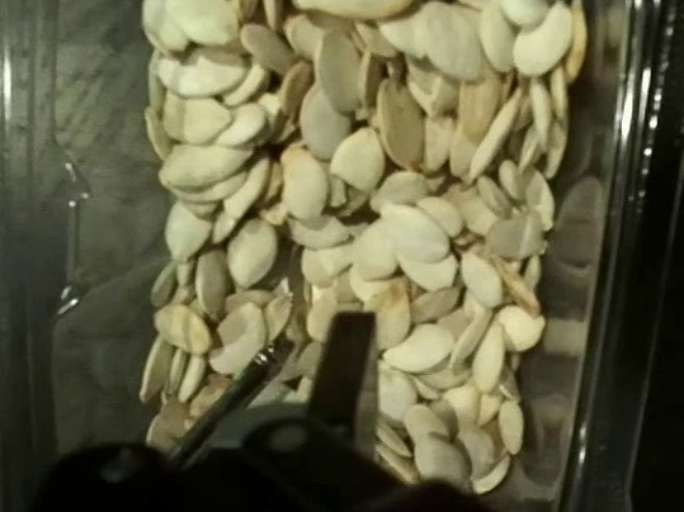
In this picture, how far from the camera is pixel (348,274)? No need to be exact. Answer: 26 cm
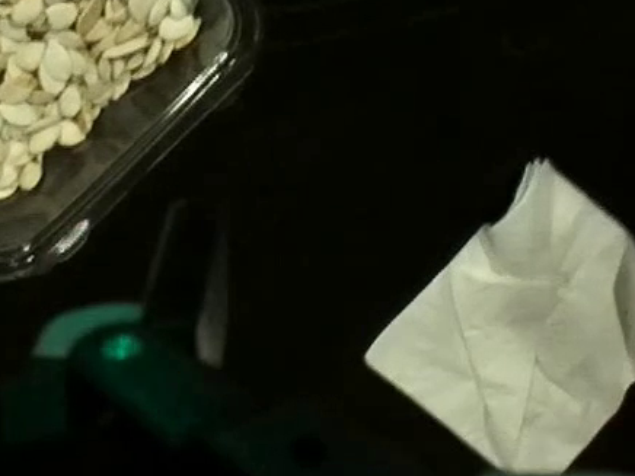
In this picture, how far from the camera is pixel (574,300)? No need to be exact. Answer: 61 cm
